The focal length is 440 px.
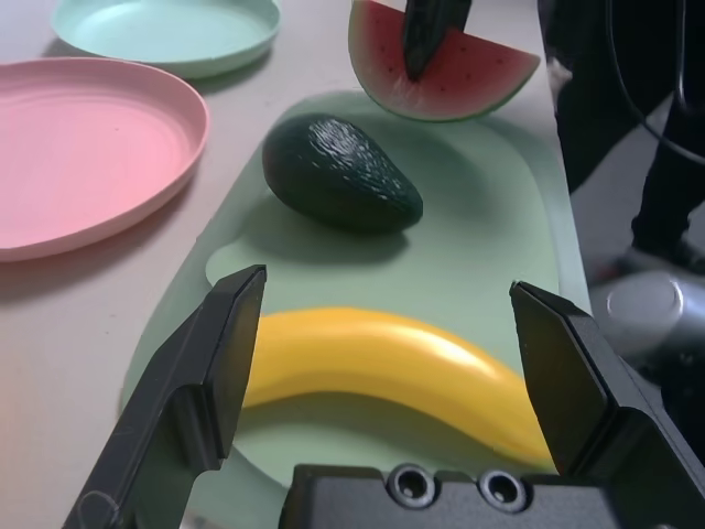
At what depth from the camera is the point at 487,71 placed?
275 millimetres

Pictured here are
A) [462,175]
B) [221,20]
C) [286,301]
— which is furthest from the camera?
[221,20]

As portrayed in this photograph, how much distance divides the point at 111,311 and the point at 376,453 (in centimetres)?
14.8

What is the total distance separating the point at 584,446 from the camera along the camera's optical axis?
8.5 centimetres

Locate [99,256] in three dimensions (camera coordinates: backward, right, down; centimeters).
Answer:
(-23.8, -13.9, -0.6)

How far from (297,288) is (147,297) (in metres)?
0.078

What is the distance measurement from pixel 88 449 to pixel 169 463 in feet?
0.437

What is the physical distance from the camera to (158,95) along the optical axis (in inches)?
12.73

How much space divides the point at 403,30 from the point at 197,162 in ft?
0.508

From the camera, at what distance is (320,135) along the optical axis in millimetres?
232

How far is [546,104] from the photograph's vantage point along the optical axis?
39.6 centimetres

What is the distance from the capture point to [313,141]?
9.05 inches

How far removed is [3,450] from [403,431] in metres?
0.162

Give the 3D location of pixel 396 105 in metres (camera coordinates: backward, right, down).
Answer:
(-0.302, 0.030, -0.113)

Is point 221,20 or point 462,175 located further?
point 221,20

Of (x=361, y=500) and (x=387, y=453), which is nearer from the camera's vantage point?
(x=361, y=500)

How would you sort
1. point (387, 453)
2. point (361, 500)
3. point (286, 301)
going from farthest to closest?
point (286, 301), point (387, 453), point (361, 500)

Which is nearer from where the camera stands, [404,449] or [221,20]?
[404,449]

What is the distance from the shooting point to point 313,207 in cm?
23.8

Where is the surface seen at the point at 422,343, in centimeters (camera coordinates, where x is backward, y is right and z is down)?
(-17.4, 2.8, 3.1)

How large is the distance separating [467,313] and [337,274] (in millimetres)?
73

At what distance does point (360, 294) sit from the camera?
0.235m

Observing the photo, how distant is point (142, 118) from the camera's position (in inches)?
12.47
